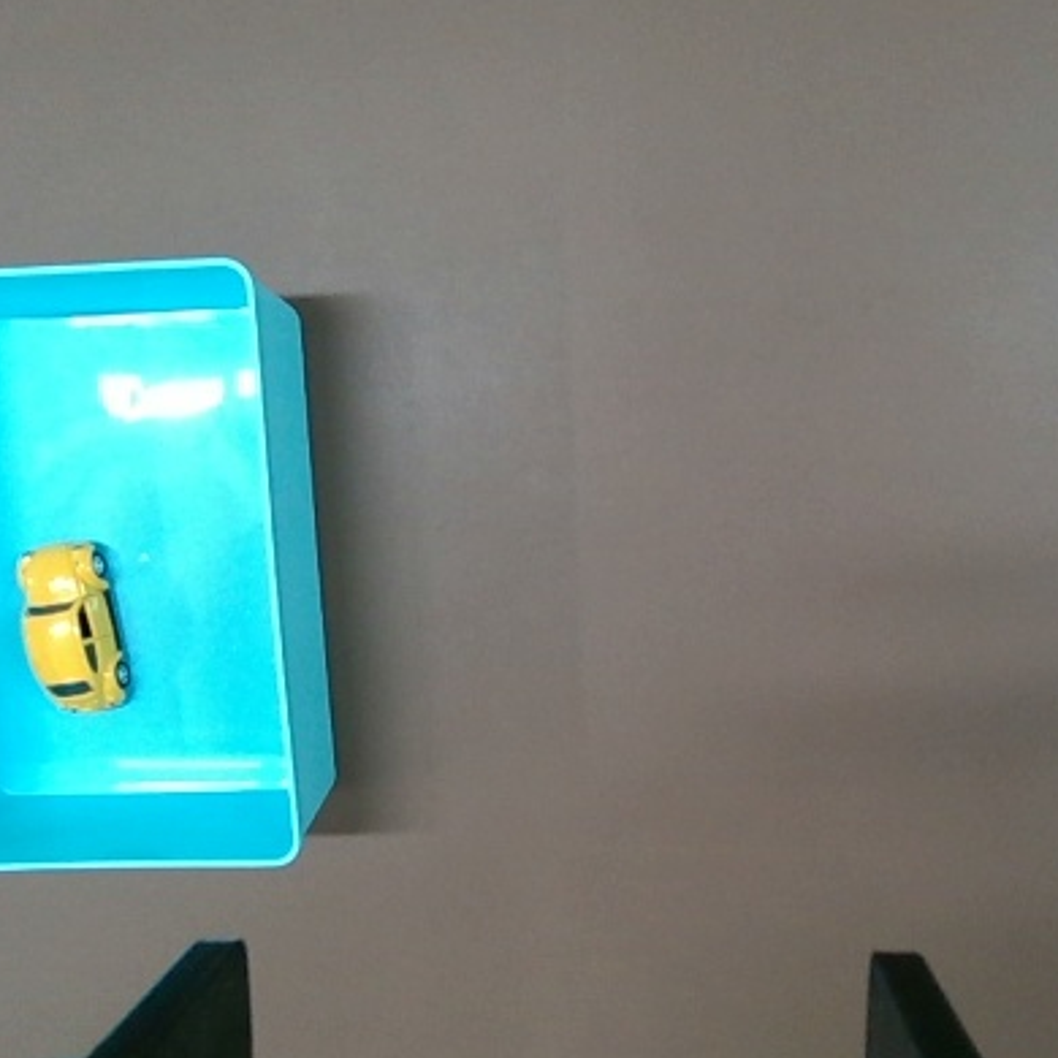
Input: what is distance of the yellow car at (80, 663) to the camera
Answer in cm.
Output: 63.0 centimetres
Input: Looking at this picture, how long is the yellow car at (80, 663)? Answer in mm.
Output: 100 millimetres
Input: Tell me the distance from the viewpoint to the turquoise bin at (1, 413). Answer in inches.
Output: 25.1 inches
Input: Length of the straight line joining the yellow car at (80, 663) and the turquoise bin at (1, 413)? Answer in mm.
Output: 161 millimetres
